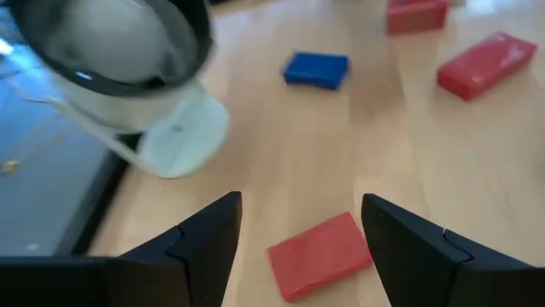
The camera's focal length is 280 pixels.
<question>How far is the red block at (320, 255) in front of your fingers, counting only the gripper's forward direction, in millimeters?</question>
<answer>45 mm.</answer>
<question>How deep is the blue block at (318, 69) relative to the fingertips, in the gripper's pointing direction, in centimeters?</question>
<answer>19.1 cm.</answer>
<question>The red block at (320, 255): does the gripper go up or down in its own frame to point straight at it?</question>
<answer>Down.</answer>
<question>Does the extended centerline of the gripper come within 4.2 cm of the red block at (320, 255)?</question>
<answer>No.</answer>
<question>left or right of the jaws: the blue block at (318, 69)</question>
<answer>Right.</answer>
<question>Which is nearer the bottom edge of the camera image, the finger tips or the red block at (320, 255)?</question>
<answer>The red block at (320, 255).</answer>
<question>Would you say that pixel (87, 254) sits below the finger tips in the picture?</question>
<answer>Yes.</answer>
